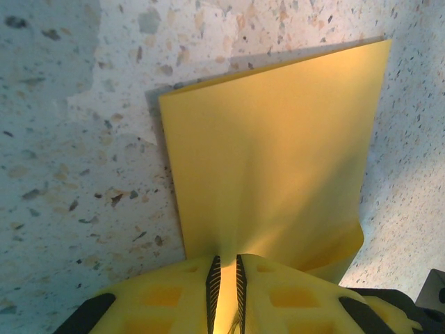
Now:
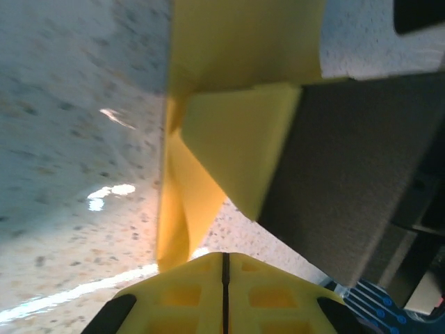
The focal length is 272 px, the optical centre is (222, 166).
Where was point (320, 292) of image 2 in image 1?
on the gripper
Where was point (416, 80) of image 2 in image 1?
moved
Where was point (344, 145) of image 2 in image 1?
out of view
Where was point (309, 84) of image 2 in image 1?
moved
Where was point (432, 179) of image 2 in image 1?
out of view
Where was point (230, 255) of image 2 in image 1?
on the gripper
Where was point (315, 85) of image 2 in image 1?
moved
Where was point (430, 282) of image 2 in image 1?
out of view
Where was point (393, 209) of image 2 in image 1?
out of view
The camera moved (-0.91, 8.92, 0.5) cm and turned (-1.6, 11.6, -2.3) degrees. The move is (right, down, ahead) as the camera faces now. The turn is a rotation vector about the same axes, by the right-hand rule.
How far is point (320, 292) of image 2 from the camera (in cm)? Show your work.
Same point in image 1: it moves with the camera, so can't triangulate
Depth by eye ≈ 6.3 cm
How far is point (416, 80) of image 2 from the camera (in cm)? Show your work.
Same point in image 1: it moved, so can't triangulate
Depth by eye ≈ 5.7 cm
